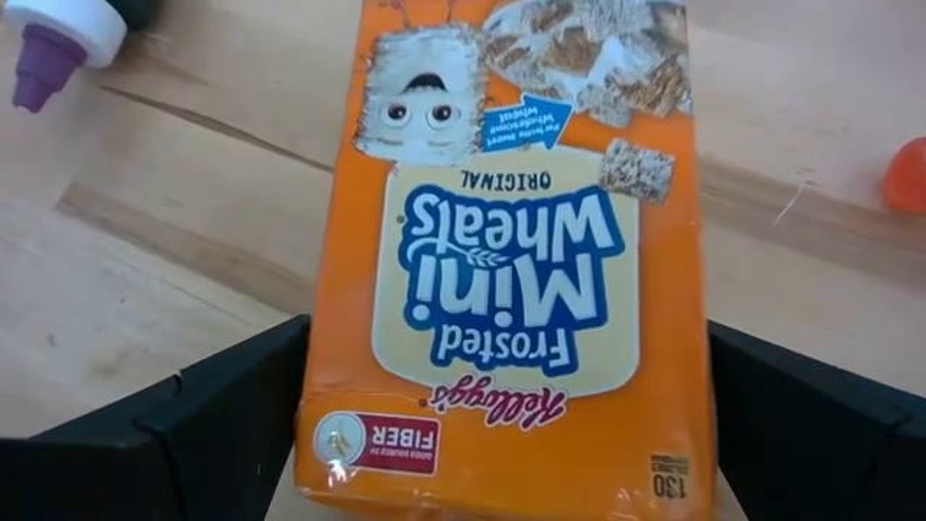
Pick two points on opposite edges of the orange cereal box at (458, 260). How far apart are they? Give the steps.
Real size ≈ 7.2 cm
Edge pixels: (323, 260), (699, 260)
Apparent size = 699 - 323 = 376 px
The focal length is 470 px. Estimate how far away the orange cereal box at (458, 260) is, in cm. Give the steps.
Depth = focal length × real size / apparent size = 470 × 7.2 / 376 = 9.0 cm
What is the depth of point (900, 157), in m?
0.123
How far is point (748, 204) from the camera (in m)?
0.130
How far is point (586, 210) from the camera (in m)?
0.091
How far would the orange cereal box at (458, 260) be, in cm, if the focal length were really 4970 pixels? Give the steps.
Depth = focal length × real size / apparent size = 4970 × 7.2 / 376 = 95.2 cm
